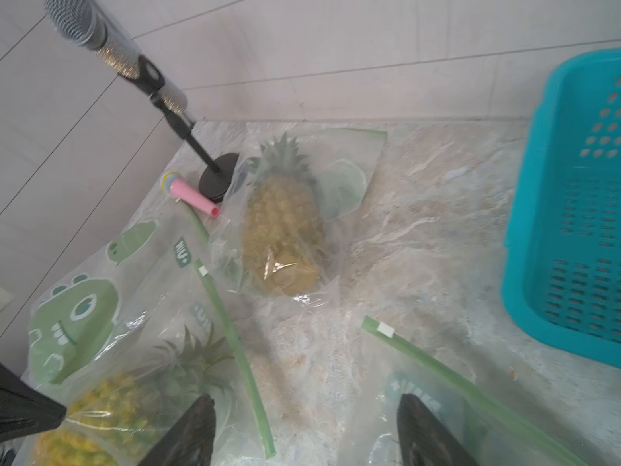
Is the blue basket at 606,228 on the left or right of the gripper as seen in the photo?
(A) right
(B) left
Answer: A
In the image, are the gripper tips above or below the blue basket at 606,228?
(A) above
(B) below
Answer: B
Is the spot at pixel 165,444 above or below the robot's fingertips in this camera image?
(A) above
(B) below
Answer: B
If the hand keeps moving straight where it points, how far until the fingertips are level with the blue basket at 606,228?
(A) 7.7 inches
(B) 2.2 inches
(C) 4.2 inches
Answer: A
